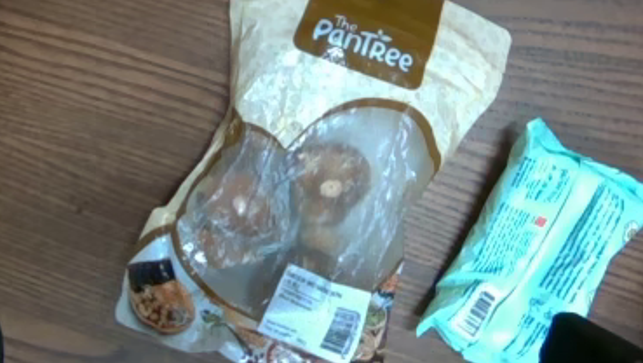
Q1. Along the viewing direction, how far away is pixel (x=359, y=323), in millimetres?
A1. approximately 292 mm

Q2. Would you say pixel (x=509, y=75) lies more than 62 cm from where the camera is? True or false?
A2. false

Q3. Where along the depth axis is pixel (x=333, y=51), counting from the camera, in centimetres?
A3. approximately 28.9 cm

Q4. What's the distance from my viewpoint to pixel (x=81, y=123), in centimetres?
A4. approximately 30.8 cm

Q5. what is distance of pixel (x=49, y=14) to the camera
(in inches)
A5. approximately 12.0 in

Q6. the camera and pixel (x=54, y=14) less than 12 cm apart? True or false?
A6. false

